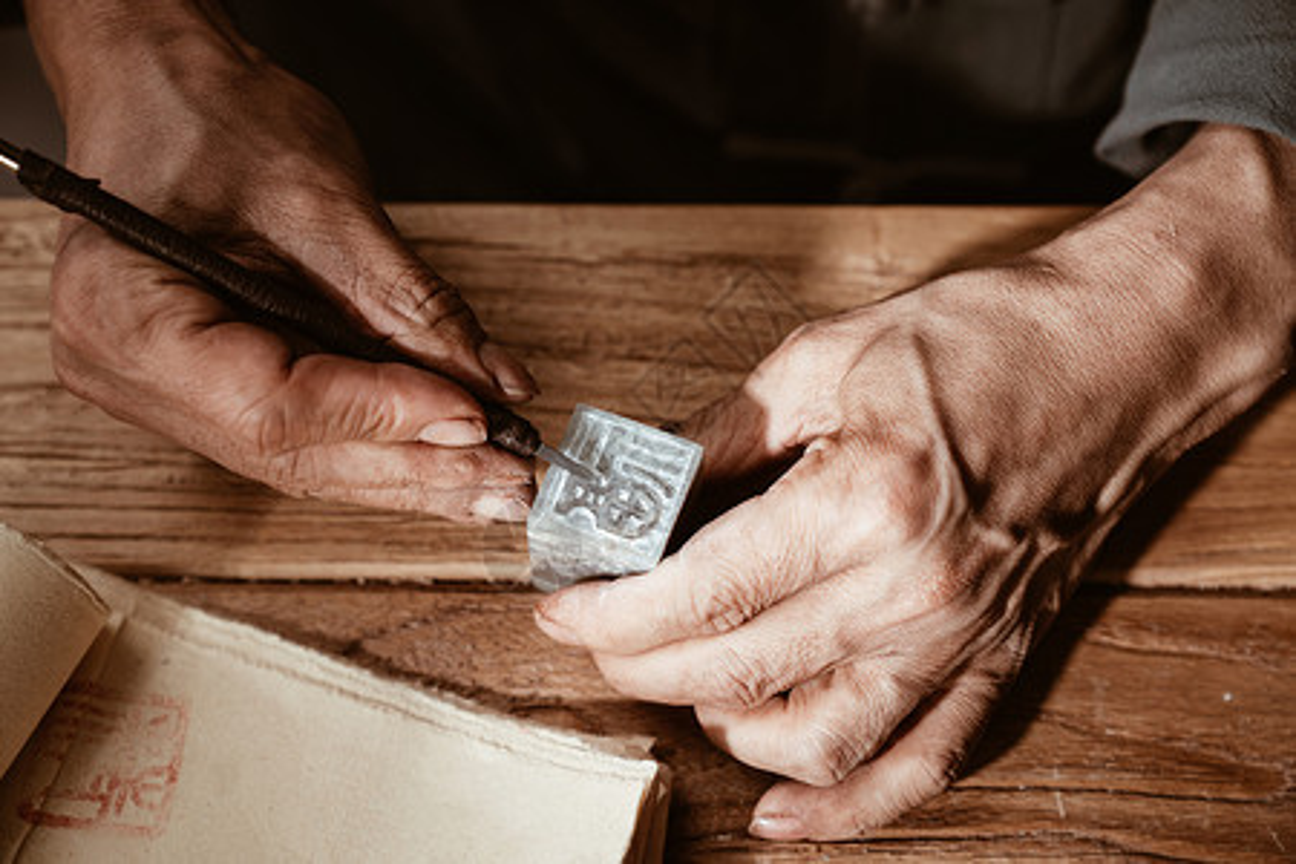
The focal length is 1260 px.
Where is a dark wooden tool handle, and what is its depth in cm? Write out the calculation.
Position in the image: (237, 283)
Edge pixels: (18, 162), (537, 444)
Size in the image = sqrt((537 - 18)**2 + (444 - 162)**2) = 591 px
True size ~ 12.8 cm
Depth = focal length * true size / size in the image = 1260 * 12.8 / 591 = 27.3 cm
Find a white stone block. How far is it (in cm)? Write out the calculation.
Position in the image: (609, 502)
Edge pixels: (540, 588), (663, 433)
Size in the image = sqrt((663 - 540)**2 + (588 - 433)**2) = 198 px
True size ~ 4.4 cm
Depth = focal length * true size / size in the image = 1260 * 4.4 / 198 = 28.0 cm
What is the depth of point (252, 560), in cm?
31.9
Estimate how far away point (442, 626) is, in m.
0.310
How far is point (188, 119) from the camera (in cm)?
31.0
